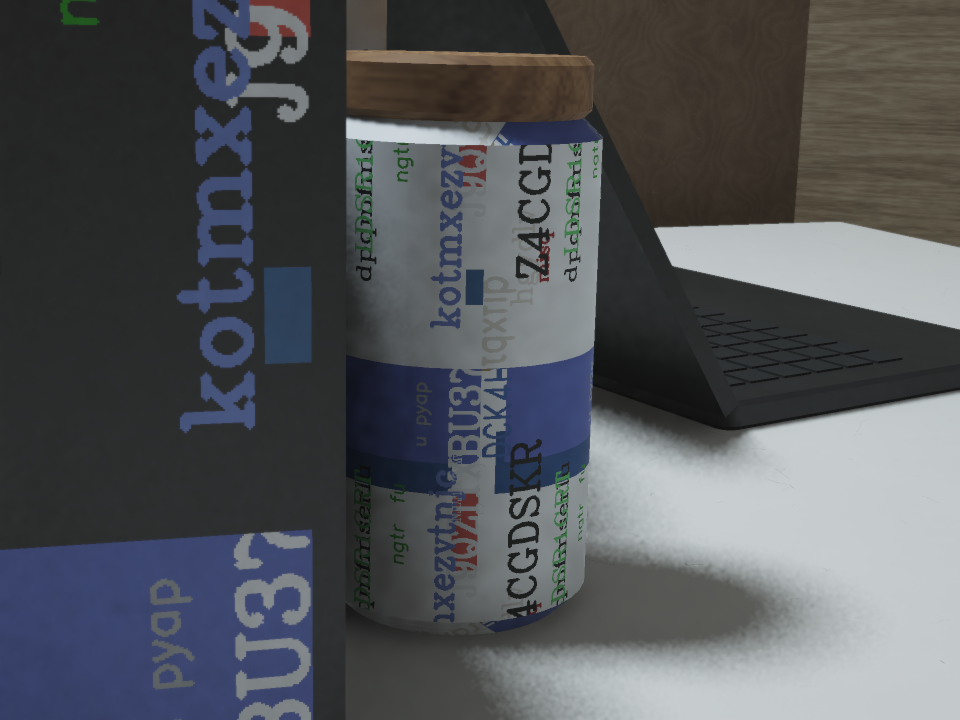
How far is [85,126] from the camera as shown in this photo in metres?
0.215

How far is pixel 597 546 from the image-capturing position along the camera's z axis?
42.5 cm

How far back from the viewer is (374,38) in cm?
39.0

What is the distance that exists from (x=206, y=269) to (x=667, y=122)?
3.365ft

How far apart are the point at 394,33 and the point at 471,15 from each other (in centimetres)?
6.1

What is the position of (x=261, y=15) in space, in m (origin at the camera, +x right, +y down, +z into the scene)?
(-0.034, -0.053, 0.218)

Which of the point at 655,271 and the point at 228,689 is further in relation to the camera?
the point at 655,271

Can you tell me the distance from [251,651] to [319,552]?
2.1 centimetres

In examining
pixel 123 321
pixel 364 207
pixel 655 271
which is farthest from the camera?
pixel 655 271

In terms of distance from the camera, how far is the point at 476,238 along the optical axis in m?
0.332

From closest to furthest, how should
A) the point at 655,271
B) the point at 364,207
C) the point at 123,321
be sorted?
the point at 123,321, the point at 364,207, the point at 655,271

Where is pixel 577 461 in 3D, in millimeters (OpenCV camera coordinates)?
(25, 26, 363)

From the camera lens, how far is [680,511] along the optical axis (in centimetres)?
45.8

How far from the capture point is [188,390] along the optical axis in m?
0.229

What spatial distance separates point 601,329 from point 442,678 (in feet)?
0.866

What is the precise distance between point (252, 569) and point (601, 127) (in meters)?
0.285

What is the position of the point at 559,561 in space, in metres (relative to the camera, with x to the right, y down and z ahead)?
(0.020, 0.051, 0.363)

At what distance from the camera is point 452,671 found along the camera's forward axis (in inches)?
13.39

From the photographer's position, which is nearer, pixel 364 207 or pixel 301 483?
pixel 301 483

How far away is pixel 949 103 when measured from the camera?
3074 millimetres

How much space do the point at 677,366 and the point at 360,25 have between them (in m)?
0.215

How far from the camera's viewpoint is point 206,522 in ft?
0.768
